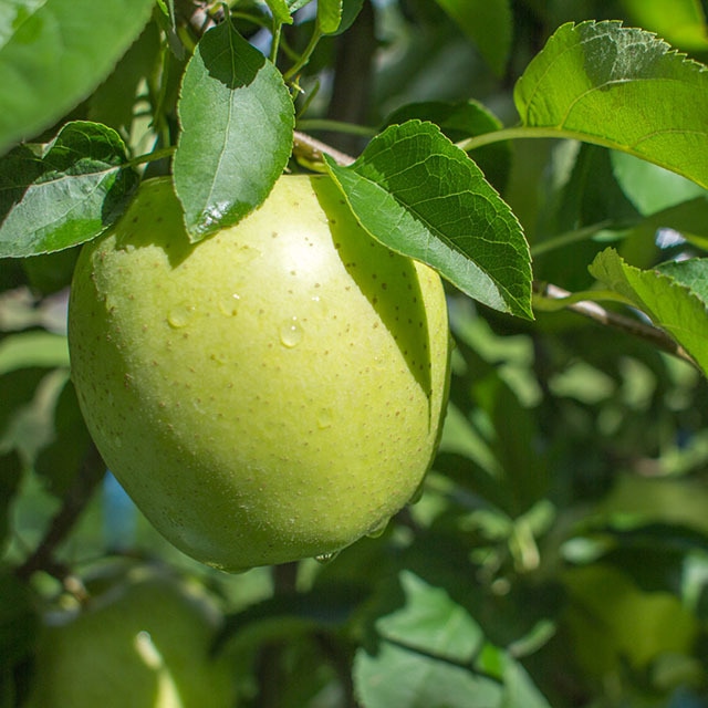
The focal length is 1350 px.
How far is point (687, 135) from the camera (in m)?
0.281
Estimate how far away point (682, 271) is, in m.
0.295
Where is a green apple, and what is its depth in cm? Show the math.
Position in the image: (258, 374)
Endpoints: (89, 245), (414, 490)
Size in the image = sqrt((414 - 89)^2 + (490 - 245)^2) = 407 px
Real size: about 8.1 cm
Distance from the camera = focal length * real size / size in the image = 1350 * 8.1 / 407 = 26.9 cm
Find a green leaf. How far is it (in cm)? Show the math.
Position in the image: (229, 132)
Endpoints: (216, 229), (231, 25)
Size in the image = sqrt((231 - 216)^2 + (229 - 25)^2) = 205 px
Real size: about 3.9 cm
Distance from the camera = focal length * real size / size in the image = 1350 * 3.9 / 205 = 25.7 cm
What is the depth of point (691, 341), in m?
0.271
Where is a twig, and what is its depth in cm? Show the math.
Position in the image: (617, 322)
Endpoints: (533, 284), (697, 366)
Size in the image = sqrt((697 - 533)^2 + (366 - 284)^2) = 183 px
Real size: about 4.3 cm
Distance from the camera = focal length * real size / size in the image = 1350 * 4.3 / 183 = 31.7 cm
